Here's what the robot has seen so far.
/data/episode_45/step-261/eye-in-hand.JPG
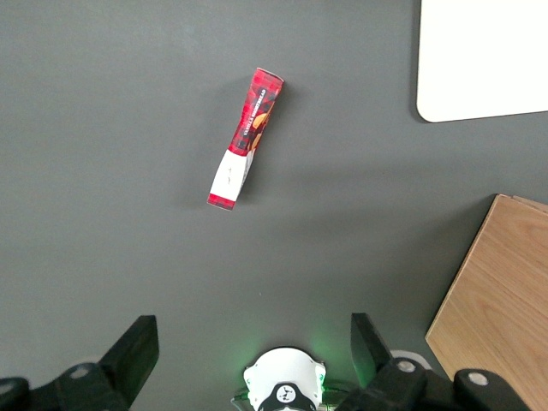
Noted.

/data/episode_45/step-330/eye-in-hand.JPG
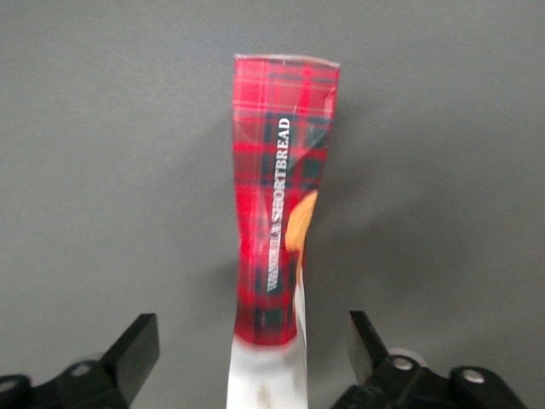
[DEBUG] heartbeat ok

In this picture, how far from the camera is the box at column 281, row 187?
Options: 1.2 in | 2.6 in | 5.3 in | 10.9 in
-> 5.3 in
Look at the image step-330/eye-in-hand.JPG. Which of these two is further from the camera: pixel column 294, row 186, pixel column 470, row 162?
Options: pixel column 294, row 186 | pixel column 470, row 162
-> pixel column 470, row 162
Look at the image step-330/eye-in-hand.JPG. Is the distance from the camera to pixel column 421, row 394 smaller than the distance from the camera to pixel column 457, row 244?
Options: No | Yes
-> Yes
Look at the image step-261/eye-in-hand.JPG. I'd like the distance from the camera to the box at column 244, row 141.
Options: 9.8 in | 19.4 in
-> 19.4 in
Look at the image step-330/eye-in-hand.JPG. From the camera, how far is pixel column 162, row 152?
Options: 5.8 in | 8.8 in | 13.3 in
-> 8.8 in
